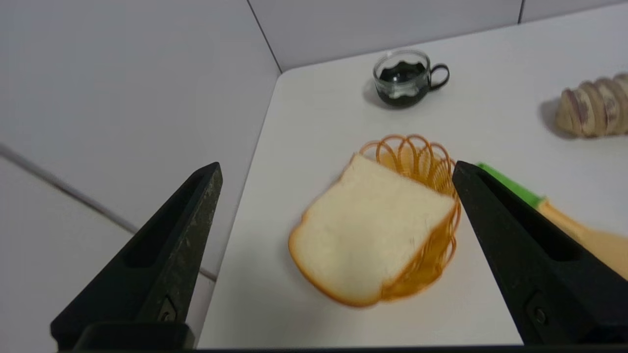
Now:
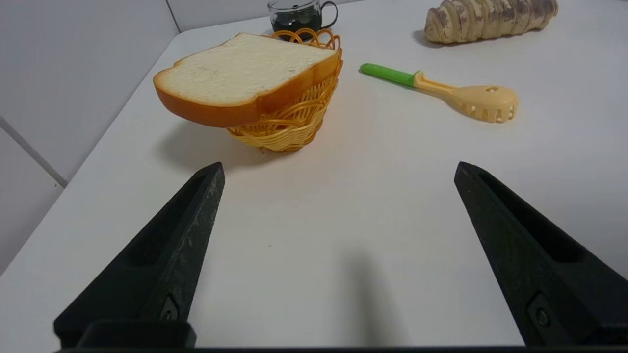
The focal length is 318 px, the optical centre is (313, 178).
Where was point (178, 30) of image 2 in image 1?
[280, 70]
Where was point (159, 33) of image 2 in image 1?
[264, 86]
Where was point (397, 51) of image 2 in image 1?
[518, 139]
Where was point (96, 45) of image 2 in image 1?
[222, 140]
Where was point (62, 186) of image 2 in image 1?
[212, 280]
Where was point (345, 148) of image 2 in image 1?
[456, 292]
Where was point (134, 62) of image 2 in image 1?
[248, 132]
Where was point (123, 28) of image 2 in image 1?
[239, 106]
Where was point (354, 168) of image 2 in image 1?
[465, 324]
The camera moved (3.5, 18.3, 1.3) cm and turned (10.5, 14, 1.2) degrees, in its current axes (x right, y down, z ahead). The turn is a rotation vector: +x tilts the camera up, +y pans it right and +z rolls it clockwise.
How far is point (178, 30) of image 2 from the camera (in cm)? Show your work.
Match in image 1: (280, 70)
Lens distortion: small
Without the rotation = (280, 70) rotated by (-10.5, -14, -1.2) degrees = (199, 129)
Parallax in y = 129 − 30 = 99 px
Pixels from centre = 129 − 178 = -49 px
Depth = (focal length × move down − pixels from centre × move ahead) / parallax = (318 × 18.3 − (-49) × 1.3) / 99 = (5819.4 − (-63.7)) / 99 = 5883.1 / 99 = 59.4 cm
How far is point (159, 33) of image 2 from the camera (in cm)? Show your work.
Match in image 1: (264, 86)
Lens distortion: small
Without the rotation = (264, 86) rotated by (-10.5, -14, -1.2) degrees = (181, 145)
Parallax in y = 145 − 33 = 112 px
Pixels from centre = 145 − 178 = -33 px
Depth = (focal length × move down − pixels from centre × move ahead) / parallax = (318 × 18.3 − (-33) × 1.3) / 112 = (5819.4 − (-42.9)) / 112 = 5862.3 / 112 = 52.3 cm
